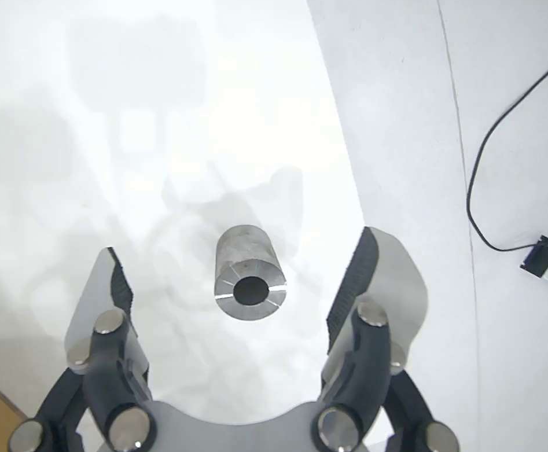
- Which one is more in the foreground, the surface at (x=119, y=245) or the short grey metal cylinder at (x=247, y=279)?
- The short grey metal cylinder at (x=247, y=279).
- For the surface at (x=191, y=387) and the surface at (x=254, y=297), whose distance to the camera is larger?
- The surface at (x=191, y=387).
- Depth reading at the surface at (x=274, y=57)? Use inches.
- Approx. 5.8 inches.
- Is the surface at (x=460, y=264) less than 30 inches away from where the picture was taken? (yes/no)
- No.
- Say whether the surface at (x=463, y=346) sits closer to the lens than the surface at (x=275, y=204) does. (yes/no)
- No.
